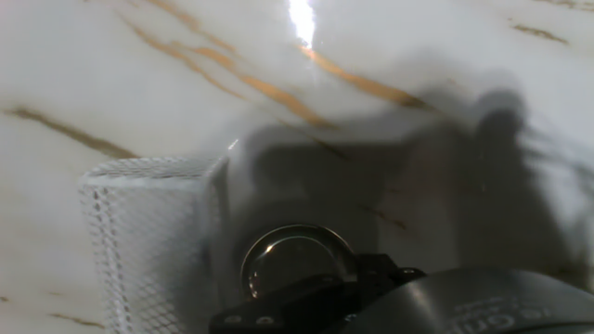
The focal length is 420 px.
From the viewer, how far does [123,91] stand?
199mm

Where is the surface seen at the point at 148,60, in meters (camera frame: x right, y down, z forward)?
(-0.072, -0.050, 0.197)

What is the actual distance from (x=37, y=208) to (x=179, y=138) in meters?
0.080

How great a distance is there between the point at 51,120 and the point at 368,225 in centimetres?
16.3

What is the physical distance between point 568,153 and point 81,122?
0.241 m

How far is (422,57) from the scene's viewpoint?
201 millimetres

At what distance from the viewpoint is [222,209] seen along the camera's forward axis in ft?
0.699

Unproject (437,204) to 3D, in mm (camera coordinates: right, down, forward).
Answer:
(69, 18, 216)

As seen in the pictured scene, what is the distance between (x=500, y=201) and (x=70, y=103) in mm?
218

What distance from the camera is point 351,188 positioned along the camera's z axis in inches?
8.39

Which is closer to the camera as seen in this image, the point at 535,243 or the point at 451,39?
the point at 451,39

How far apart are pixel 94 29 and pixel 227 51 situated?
0.201ft

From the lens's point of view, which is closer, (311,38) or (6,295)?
(311,38)

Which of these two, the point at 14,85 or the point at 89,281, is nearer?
the point at 14,85

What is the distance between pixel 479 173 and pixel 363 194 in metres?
0.060

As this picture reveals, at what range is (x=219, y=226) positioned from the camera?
215 mm

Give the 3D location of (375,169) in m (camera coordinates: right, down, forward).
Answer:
(0.037, 0.000, 0.211)

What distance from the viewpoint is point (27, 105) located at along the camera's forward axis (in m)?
0.199

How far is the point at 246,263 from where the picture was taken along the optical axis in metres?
0.218

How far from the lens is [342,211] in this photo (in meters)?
0.215

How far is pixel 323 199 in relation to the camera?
0.214 m
